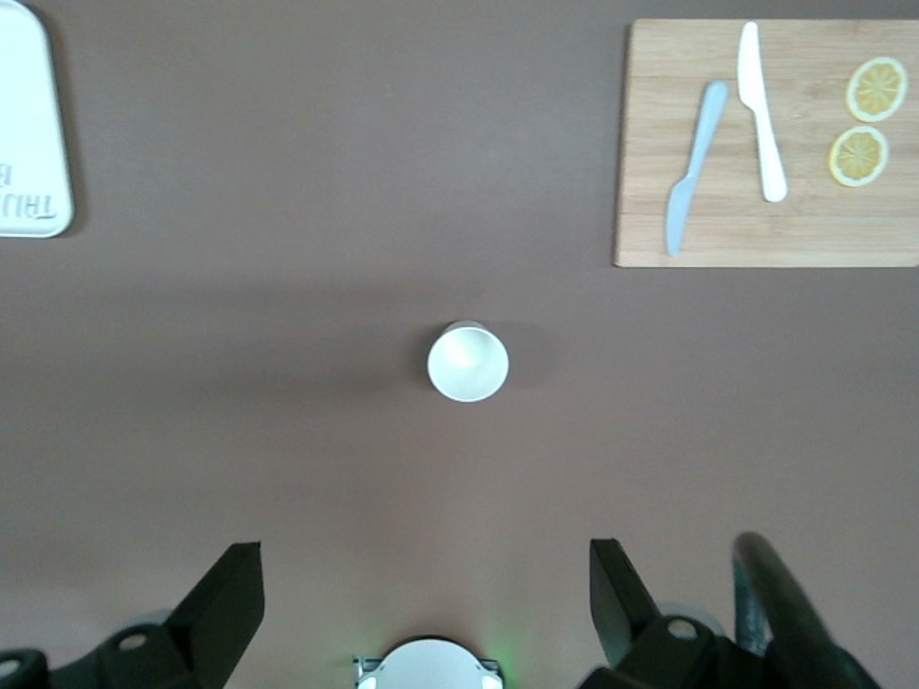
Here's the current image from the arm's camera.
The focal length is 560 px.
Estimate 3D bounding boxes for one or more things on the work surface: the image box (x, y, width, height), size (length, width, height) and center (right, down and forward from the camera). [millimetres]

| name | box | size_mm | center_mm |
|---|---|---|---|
| white cup | [428, 322, 82, 80] | [74, 72, 71] | [9, 15, 589] |

